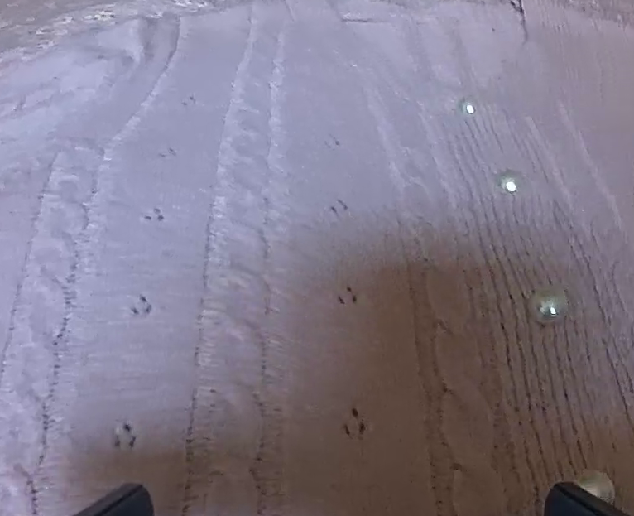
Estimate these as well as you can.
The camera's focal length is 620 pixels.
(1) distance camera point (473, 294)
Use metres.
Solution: 0.222 m
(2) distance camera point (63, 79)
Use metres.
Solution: 0.363 m
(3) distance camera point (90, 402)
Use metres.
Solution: 0.195 m
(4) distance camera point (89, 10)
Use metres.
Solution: 0.456 m
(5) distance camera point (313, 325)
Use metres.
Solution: 0.214 m
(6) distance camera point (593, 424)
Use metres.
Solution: 0.180 m
